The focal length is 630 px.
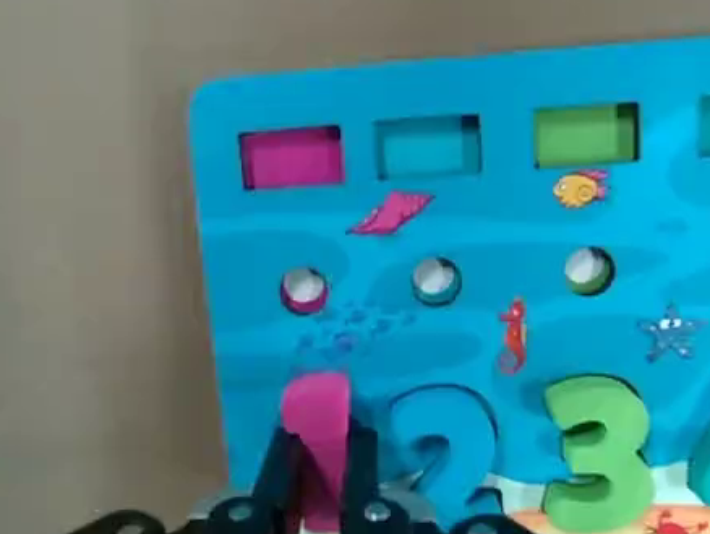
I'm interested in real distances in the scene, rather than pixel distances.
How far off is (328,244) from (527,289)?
2.12 inches

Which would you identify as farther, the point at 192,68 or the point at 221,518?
the point at 192,68

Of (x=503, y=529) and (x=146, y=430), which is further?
(x=146, y=430)

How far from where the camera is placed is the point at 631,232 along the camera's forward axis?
0.531 feet

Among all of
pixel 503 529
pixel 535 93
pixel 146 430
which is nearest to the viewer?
pixel 503 529

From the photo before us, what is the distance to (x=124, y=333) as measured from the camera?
0.578 feet

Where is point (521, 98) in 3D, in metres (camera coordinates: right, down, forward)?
(0.042, -0.043, 0.158)

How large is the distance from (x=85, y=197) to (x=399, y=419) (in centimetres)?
10.4

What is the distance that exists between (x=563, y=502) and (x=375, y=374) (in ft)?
0.201

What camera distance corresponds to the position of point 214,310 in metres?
0.170

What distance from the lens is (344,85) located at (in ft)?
0.522

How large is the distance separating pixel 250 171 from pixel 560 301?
0.088 m

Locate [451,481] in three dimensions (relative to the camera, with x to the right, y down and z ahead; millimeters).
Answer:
(26, 57, 168)

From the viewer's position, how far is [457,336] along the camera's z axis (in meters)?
0.168

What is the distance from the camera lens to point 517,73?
0.515ft

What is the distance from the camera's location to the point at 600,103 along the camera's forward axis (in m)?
0.157

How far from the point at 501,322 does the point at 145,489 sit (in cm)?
11.3

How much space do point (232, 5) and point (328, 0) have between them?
0.025m

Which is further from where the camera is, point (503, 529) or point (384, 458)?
point (384, 458)

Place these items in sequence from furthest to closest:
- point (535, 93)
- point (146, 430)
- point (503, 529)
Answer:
point (146, 430), point (535, 93), point (503, 529)

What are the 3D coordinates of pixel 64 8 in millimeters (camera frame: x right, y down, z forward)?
(-76, -67, 162)

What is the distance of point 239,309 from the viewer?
0.556 feet

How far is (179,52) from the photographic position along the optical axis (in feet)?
0.535
